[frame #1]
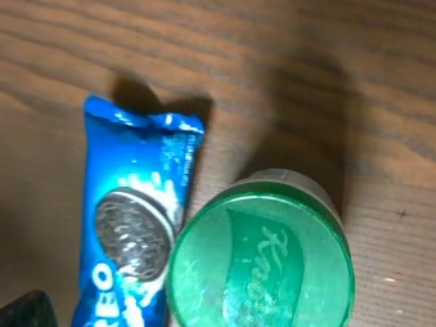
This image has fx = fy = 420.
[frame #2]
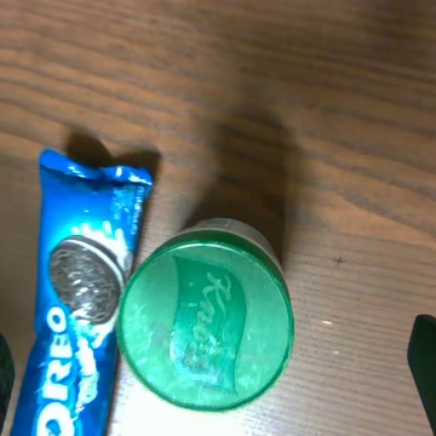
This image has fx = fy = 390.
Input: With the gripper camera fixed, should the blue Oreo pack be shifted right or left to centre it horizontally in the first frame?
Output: Right
